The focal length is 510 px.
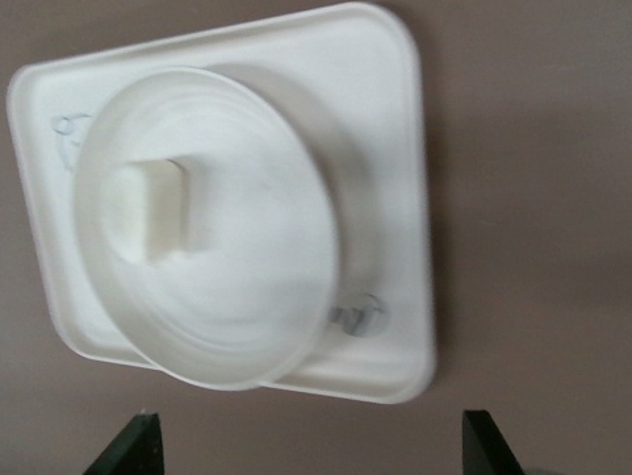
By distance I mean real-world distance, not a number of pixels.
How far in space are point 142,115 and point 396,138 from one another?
18.0 centimetres

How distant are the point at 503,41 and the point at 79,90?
0.956 ft

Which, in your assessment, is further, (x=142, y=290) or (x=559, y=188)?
(x=142, y=290)

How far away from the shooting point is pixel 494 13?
24.1 cm

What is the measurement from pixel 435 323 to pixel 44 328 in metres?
0.351

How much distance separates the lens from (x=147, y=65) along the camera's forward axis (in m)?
0.340

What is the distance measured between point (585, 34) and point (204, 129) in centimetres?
22.3

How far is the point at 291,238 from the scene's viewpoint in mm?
318

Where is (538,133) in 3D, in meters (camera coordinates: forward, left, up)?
(0.244, -0.110, 0.051)

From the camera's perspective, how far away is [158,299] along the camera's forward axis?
38.2 centimetres

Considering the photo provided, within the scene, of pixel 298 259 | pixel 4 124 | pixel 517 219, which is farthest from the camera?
pixel 4 124

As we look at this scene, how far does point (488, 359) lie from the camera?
282 mm

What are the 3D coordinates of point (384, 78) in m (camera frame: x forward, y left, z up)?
(0.269, -0.037, 0.085)

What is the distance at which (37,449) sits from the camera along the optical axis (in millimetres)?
507

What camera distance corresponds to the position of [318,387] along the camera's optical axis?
1.080ft

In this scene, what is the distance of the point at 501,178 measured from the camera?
25.7 cm

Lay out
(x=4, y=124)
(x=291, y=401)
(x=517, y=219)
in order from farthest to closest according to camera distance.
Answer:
(x=4, y=124)
(x=291, y=401)
(x=517, y=219)

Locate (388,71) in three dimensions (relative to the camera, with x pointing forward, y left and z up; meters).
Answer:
(0.267, -0.038, 0.088)

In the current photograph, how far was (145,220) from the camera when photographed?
32.0cm

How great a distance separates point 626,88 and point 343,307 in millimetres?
189

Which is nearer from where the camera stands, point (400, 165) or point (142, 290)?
point (400, 165)

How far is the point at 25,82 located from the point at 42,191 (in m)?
0.083

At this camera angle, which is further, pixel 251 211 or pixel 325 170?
pixel 251 211
